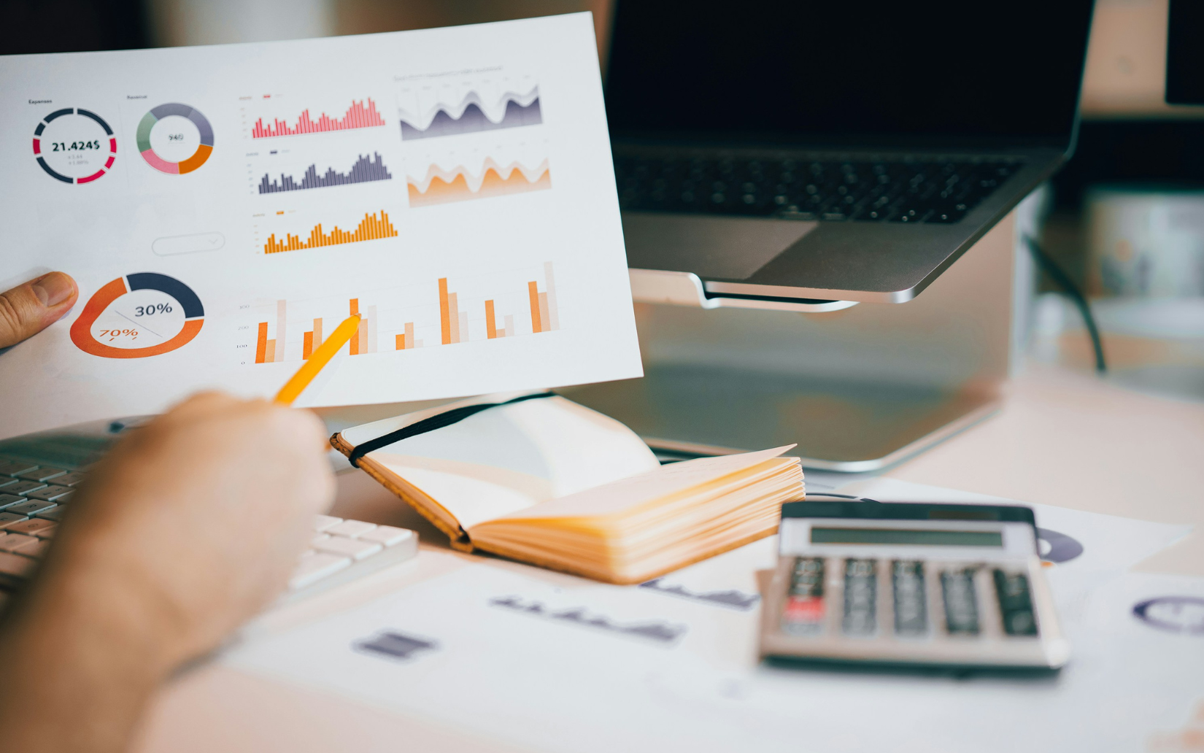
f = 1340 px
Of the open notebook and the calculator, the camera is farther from the open notebook.
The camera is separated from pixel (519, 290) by 705 mm.
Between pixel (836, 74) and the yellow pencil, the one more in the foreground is the yellow pencil.
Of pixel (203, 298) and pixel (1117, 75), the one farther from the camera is pixel (1117, 75).
